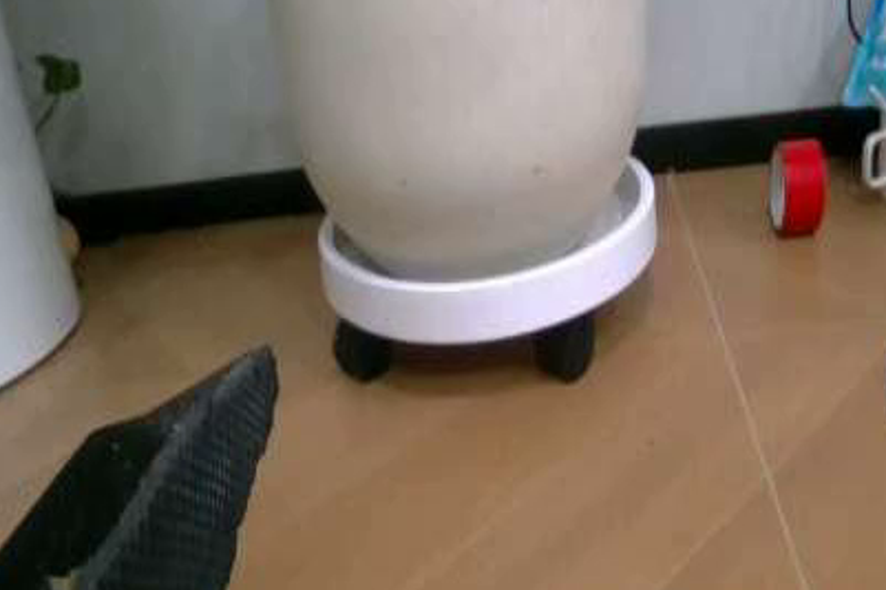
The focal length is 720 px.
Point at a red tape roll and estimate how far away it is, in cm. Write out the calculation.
Position in the image: (798, 186)
Opposite edges: (770, 188), (827, 188)
Apparent size = 827 - 770 = 57 px
Physical size: about 6.9 cm
Distance = focal length * physical size / apparent size = 720 * 6.9 / 57 = 87.2 cm
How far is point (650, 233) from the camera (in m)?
0.774
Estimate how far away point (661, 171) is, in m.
1.173
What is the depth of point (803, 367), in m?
0.729
